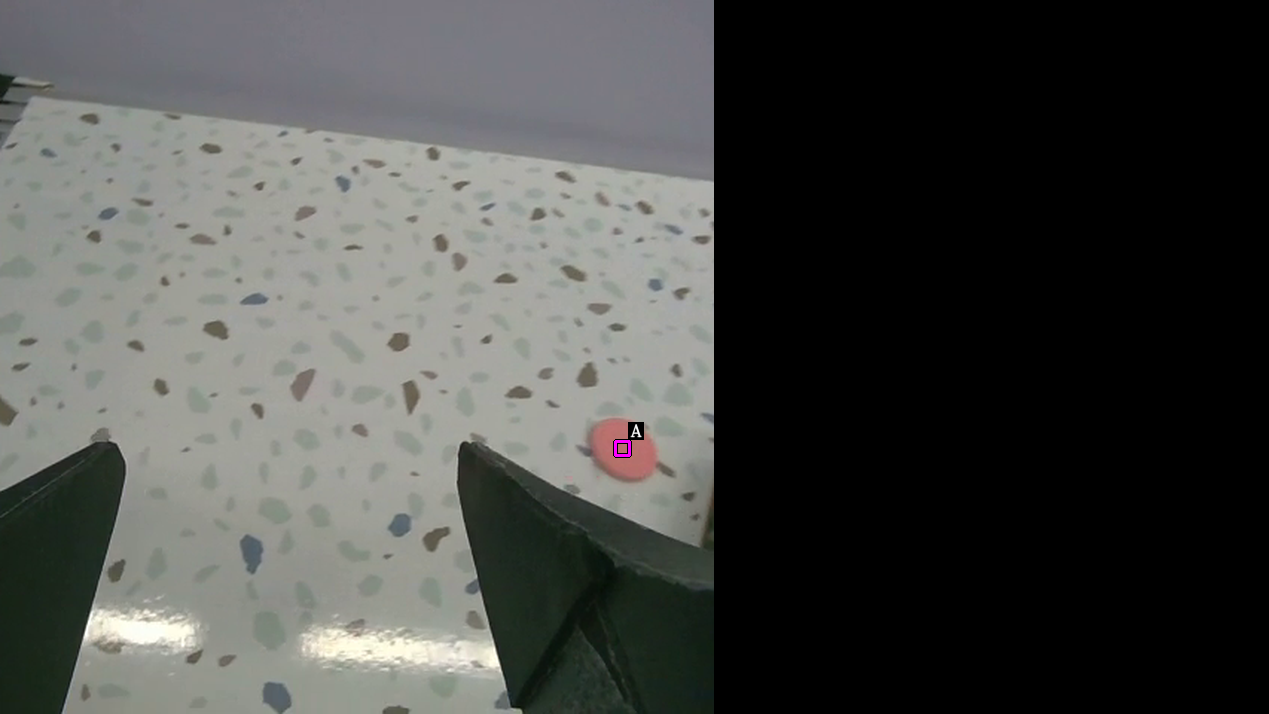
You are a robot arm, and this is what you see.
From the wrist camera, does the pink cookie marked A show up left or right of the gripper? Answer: Right
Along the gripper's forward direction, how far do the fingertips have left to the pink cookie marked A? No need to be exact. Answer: 5 inches
